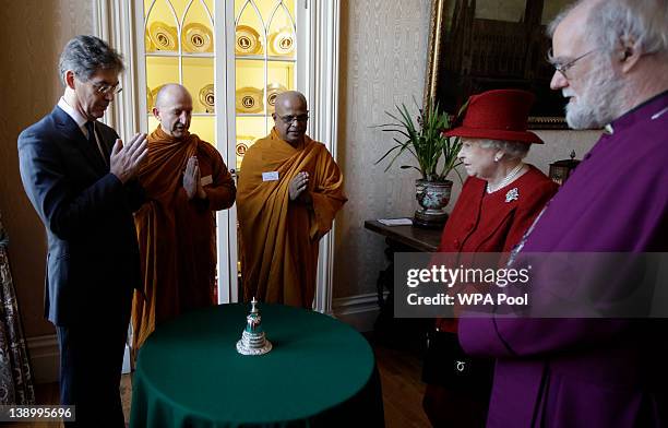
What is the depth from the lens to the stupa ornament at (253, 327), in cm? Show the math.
Edges: (252, 299), (269, 352)
True size across the line of sight ≈ 19.2 cm
Size in the image = √((269 − 252)² + (352 − 299)²) = 56 px
Focal length ≈ 470 px
Distance from the camera = focal length × true size / size in the image = 470 × 19.2 / 56 = 161.1 cm
